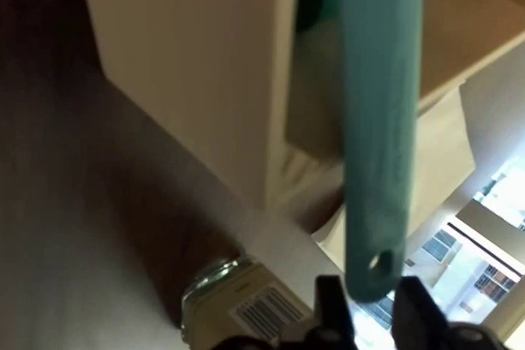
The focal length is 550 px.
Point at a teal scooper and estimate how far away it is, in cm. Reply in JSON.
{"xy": [395, 73], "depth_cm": 9.9}
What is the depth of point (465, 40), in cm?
13.6
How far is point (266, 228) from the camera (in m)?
0.265
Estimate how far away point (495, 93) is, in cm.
37.5
